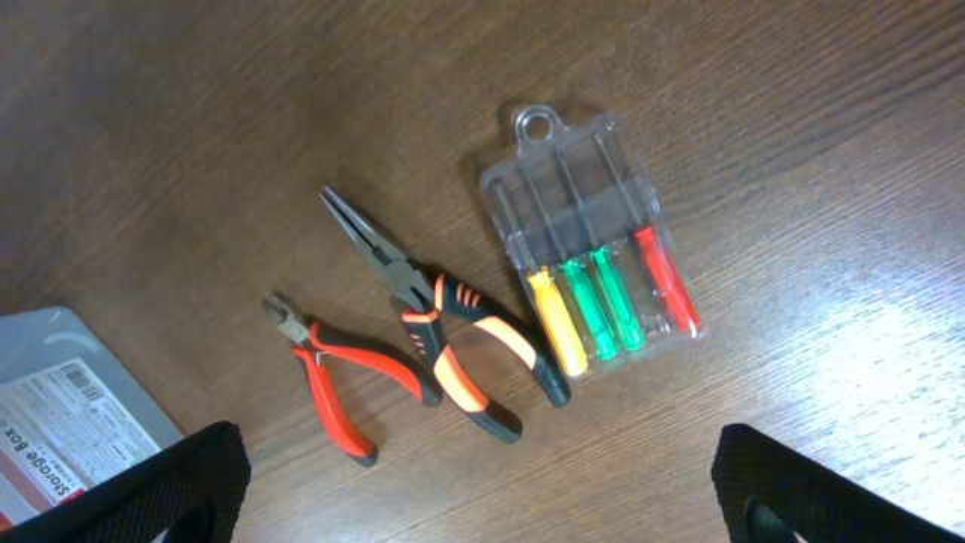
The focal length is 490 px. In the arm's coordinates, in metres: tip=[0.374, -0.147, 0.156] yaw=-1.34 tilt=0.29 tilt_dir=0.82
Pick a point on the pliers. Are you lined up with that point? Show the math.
Pliers: pixel (441, 294)
Spot straight below the gripper: (530, 285)
Offset right in the image ≈ -0.045 m
Offset up in the image ≈ -0.007 m
Image right, in the arm's axes = (cos(yaw), sin(yaw)) = (cos(-1.34), sin(-1.34)) = (0.229, -0.973)
Image up, in the arm's axes = (-sin(yaw), cos(yaw)) = (0.973, 0.229)
Move = offset right × image right + offset up × image up = -0.045 × (0.229, -0.973) + (-0.007) × (0.973, 0.229) = (-0.017, 0.042) m
Goal = tip + move = (0.374, -0.147) + (-0.017, 0.042) = (0.357, -0.105) m
Length of the move = √((-0.017)² + 0.042²) = 0.045 m
Lined up (within 0.02 m)? 0.045 ≥ 0.02, so no
